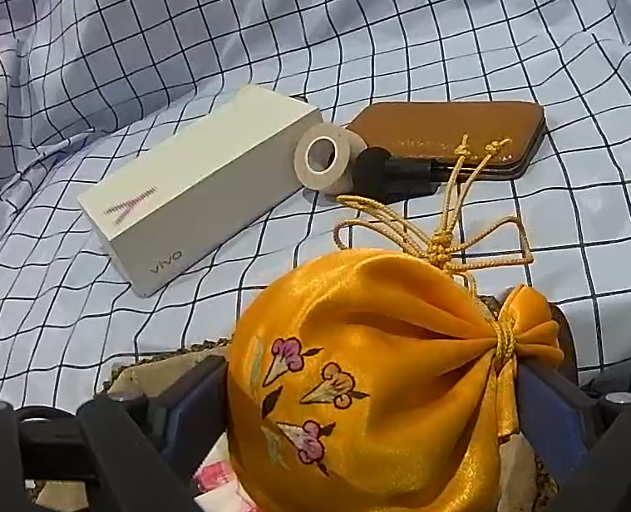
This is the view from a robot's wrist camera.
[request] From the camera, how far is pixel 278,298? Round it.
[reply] Somewhere near 13 centimeters.
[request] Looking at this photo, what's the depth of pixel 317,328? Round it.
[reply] Its depth is about 12 centimeters.
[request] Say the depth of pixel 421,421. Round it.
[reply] 12 centimeters.
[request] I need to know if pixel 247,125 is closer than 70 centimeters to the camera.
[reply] yes
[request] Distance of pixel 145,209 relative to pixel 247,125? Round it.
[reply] That's roughly 10 centimeters.
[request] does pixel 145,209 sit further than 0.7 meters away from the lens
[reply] no
